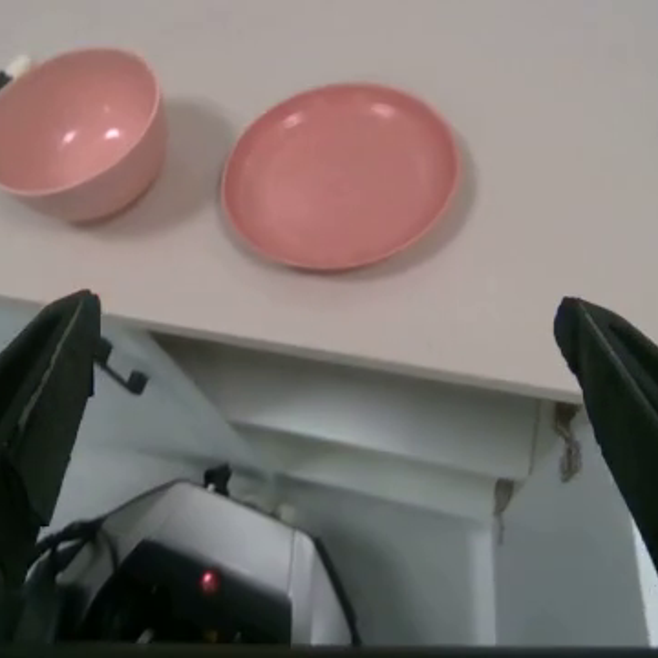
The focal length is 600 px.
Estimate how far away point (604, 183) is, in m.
0.405
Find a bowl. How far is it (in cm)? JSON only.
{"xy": [68, 143], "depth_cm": 50.0}
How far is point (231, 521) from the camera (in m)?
1.117
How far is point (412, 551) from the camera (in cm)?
101.7
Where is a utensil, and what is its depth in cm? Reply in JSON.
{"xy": [340, 165], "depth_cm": 45.8}
